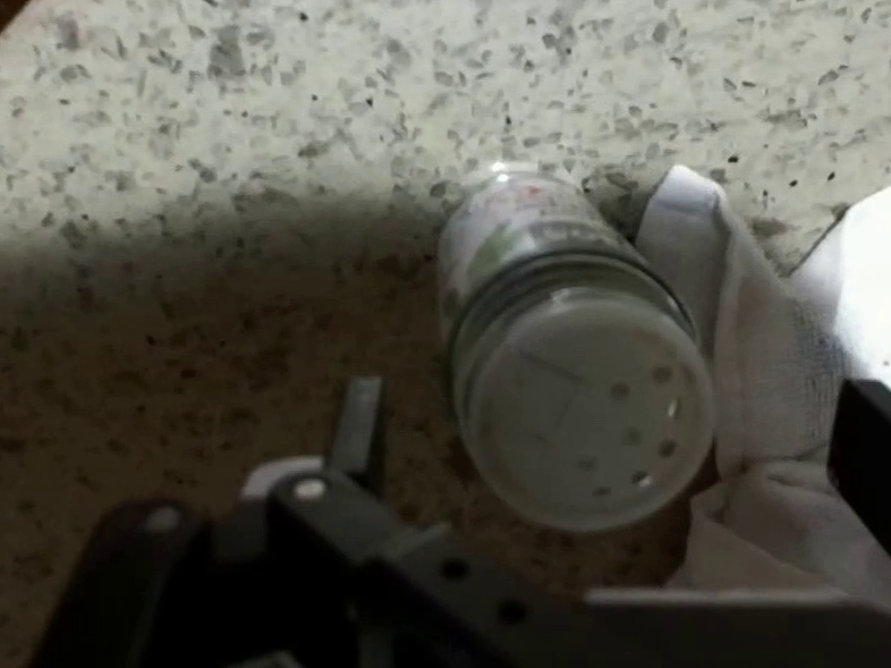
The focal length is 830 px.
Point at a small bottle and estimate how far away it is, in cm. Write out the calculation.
Location: (582, 397)
Endpoints: (464, 442), (650, 270)
Span in pixels = √((650 − 464)² + (442 − 270)²) = 253 px
Actual span ≈ 4.2 cm
Distance = focal length × actual span / span in pixels = 830 × 4.2 / 253 = 13.8 cm
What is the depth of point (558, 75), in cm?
21.5
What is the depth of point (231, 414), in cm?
24.4
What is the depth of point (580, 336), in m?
0.12
